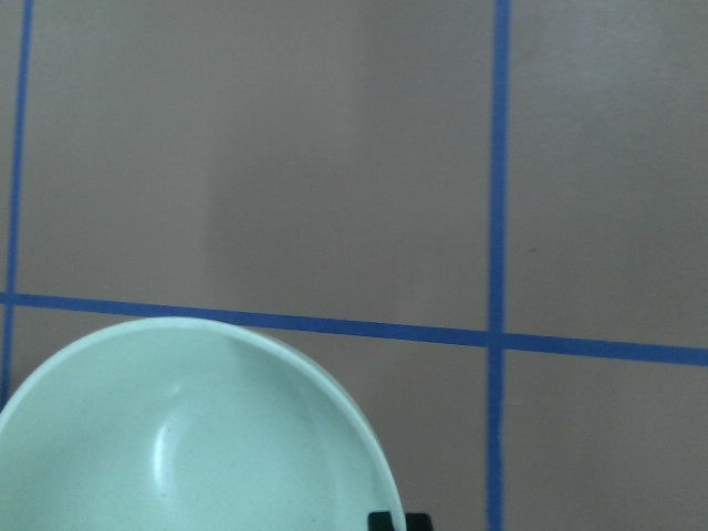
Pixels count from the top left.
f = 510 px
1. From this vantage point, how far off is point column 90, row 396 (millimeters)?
It's roughly 181 millimeters from the lens.
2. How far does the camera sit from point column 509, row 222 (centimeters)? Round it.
Estimated at 33 centimeters.
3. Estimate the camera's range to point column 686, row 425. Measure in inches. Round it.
Close to 12 inches.
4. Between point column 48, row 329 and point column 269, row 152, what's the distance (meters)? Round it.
approx 0.25 meters
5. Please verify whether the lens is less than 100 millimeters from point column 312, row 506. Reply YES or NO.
NO
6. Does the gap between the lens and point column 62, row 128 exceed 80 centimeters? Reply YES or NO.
NO
